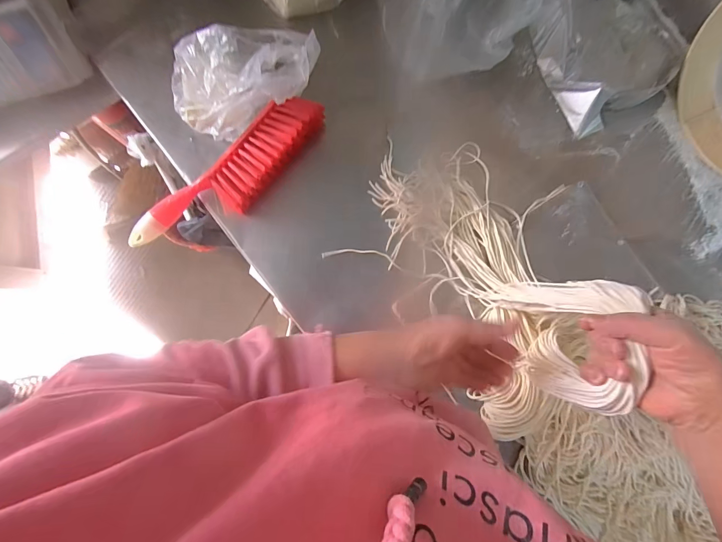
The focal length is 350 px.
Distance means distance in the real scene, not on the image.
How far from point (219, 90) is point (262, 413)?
42.3 centimetres

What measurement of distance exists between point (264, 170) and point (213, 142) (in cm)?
10.4

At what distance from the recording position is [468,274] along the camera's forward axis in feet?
1.62

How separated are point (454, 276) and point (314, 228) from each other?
0.697ft

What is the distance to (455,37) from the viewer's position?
464 mm

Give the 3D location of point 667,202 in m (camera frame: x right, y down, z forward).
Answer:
(0.503, -0.112, 0.567)

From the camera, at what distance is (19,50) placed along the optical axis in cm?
46.6

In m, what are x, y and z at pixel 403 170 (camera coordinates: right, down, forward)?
(0.063, -0.147, 0.505)

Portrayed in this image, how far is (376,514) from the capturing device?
5.95 inches

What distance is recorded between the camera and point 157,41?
19.58 inches

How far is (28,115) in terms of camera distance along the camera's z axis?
1.693 feet

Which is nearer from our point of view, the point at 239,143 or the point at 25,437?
the point at 25,437

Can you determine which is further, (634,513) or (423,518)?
(634,513)

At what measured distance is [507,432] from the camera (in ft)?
1.48

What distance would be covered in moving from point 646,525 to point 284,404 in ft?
1.85

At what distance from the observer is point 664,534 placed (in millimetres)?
464

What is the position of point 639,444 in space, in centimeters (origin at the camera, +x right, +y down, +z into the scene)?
(36.2, 22.5, 44.8)

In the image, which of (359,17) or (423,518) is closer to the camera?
(423,518)

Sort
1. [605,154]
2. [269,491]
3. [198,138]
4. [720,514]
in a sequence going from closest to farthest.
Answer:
[269,491] → [720,514] → [198,138] → [605,154]

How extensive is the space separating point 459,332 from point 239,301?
3.442 feet

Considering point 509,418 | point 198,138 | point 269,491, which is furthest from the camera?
point 198,138

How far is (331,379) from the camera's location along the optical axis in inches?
11.54

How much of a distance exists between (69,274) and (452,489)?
1868mm
